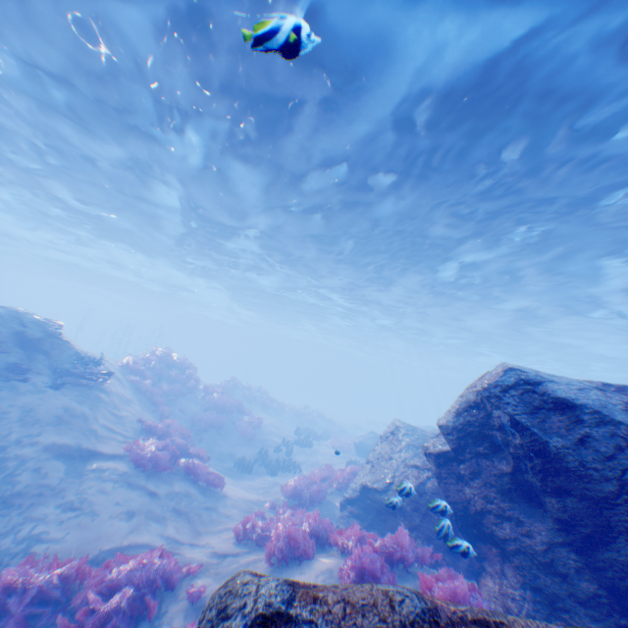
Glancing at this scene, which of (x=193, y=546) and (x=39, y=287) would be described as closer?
(x=193, y=546)

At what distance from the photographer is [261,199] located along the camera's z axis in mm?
16109

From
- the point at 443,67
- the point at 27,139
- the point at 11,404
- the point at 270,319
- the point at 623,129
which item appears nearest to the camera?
the point at 443,67

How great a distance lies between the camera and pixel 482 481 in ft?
19.0

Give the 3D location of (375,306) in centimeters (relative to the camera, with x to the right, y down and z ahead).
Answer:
(619, -74, 3169)

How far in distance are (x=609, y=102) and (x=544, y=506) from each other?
997cm

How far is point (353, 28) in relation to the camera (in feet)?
25.1

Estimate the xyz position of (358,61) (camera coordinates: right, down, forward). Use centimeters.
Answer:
(119, -673, 837)

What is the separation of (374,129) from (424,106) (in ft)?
5.58

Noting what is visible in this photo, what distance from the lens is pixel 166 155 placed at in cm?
1407

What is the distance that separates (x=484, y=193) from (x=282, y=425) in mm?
20100

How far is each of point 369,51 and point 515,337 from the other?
32.5m

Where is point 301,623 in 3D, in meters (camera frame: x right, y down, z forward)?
(-0.08, 2.03, 2.06)

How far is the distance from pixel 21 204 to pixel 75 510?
1028 inches

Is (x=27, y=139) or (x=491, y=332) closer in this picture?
(x=27, y=139)

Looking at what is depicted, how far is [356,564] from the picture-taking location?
5.50 meters

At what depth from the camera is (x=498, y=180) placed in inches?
455

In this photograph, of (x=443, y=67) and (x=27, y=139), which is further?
(x=27, y=139)

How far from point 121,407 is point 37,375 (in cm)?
315

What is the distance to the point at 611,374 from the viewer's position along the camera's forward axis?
135 feet

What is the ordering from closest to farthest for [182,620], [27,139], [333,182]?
[182,620], [333,182], [27,139]

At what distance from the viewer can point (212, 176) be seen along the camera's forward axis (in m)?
14.9

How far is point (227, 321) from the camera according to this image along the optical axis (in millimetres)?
65250
